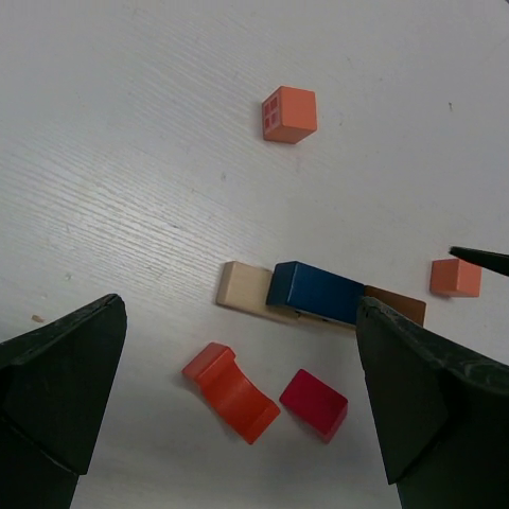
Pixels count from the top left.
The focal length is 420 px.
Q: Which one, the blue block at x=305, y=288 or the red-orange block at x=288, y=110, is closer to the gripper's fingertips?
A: The blue block.
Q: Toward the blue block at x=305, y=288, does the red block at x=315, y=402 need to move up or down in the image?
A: Up.
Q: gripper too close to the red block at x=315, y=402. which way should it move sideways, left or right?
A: Left.
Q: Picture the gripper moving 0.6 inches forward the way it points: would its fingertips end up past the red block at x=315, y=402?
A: No.
